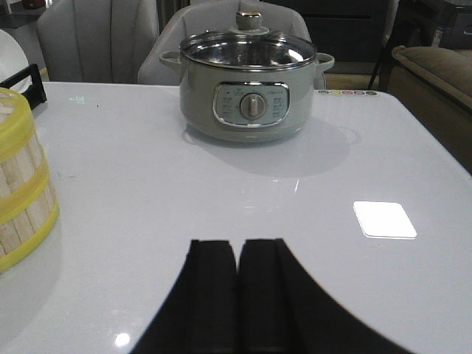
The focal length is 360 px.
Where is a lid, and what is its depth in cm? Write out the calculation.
Pixel: (251, 49)
Opposite edges: (185, 39), (314, 56)
Span in the image = sqrt((314 - 185)^2 + (56 - 39)^2) = 130 px
True span ≈ 22.7 cm
Depth = focal length * true span / span in the image = 360 * 22.7 / 130 = 62.9 cm
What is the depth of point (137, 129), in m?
0.670
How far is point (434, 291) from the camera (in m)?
0.376
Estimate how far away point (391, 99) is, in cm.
83.6
